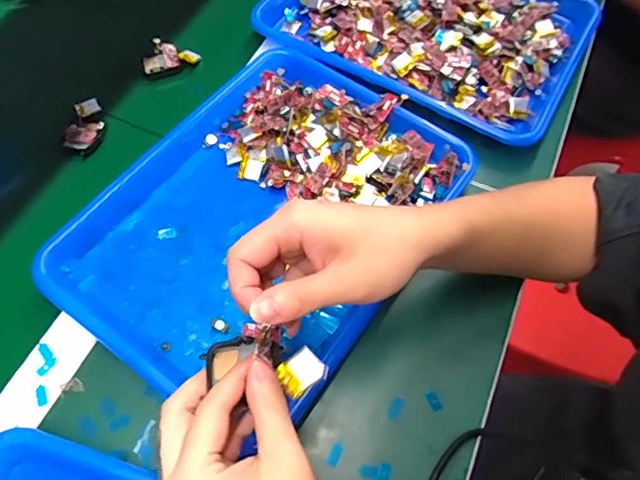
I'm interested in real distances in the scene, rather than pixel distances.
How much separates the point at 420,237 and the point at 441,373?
14.9 centimetres

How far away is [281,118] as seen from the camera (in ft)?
1.509

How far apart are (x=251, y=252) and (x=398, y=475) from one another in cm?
20.2

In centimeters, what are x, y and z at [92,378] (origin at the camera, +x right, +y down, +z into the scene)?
(-17.6, 10.7, 37.9)

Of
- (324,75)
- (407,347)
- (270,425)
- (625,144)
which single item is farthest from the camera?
(625,144)

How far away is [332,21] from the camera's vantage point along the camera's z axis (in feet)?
1.774

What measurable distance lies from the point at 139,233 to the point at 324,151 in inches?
7.02

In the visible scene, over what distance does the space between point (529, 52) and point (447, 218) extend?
0.311 meters

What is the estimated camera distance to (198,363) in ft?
1.249

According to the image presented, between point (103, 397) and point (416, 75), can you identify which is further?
point (416, 75)

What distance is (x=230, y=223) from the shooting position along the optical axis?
17.28 inches

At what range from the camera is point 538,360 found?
701 mm

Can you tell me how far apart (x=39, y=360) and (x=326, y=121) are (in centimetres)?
31.1

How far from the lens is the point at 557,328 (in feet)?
2.240

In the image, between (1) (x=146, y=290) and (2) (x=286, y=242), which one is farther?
(1) (x=146, y=290)

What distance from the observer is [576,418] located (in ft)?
1.561

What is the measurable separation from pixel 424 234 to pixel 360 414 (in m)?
0.160

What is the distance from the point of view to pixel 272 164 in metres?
0.461

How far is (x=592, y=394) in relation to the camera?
0.500 meters

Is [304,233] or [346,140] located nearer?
[304,233]

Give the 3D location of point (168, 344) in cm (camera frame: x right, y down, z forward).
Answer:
(-11.9, 8.2, 38.6)

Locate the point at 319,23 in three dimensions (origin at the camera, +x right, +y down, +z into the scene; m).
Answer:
(0.000, -0.242, 0.548)

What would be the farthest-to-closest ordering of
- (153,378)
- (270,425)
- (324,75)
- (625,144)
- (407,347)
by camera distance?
1. (625,144)
2. (324,75)
3. (407,347)
4. (153,378)
5. (270,425)
